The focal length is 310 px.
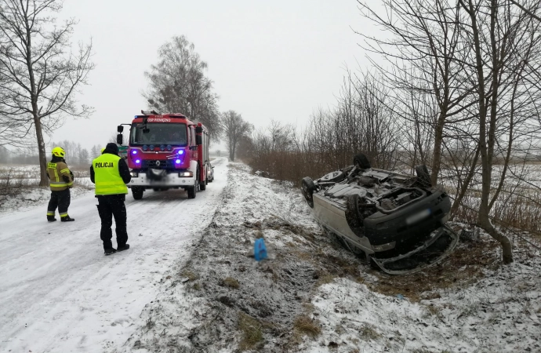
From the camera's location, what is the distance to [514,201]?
5.39 metres

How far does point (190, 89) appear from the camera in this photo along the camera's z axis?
1416 inches

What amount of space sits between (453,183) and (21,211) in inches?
433

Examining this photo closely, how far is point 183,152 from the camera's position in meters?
10.2

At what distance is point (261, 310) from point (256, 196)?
7.32 meters

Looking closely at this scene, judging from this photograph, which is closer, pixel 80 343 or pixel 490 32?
pixel 80 343

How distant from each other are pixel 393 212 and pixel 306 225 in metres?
3.62

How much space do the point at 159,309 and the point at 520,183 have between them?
4.56 m

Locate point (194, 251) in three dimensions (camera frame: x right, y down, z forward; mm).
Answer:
(-1222, 1197, 5004)

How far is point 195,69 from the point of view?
36.1 meters

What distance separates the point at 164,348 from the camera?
2.64 metres

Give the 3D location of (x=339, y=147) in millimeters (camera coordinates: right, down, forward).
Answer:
(2545, -1078, 11477)

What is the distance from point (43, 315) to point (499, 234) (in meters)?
5.45

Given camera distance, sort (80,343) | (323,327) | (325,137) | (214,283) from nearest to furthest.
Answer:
(80,343)
(323,327)
(214,283)
(325,137)

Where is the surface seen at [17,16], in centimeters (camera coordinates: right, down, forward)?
(-963, -608, 1192)

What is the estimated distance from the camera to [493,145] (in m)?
4.12

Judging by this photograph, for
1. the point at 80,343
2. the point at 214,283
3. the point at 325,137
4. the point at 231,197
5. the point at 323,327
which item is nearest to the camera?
the point at 80,343

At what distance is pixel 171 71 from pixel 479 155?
118 ft

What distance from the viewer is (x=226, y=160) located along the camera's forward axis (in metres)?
69.2

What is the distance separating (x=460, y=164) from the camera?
515 cm

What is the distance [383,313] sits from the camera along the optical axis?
3.70 metres

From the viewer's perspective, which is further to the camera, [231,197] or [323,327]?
[231,197]

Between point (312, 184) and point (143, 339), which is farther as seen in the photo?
point (312, 184)
